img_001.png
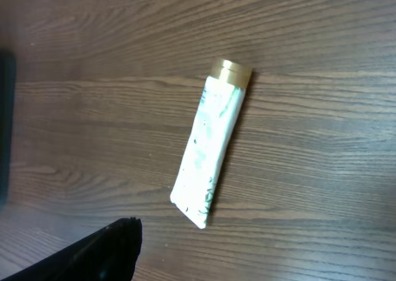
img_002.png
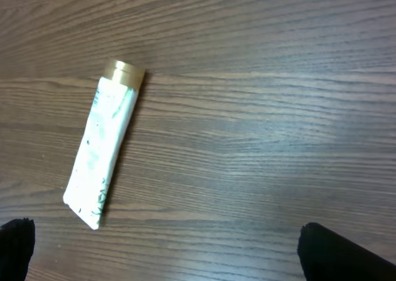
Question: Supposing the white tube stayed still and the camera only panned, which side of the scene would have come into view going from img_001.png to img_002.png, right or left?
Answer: right

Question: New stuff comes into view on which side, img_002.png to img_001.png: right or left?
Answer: left

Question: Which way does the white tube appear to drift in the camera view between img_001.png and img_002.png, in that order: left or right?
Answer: left

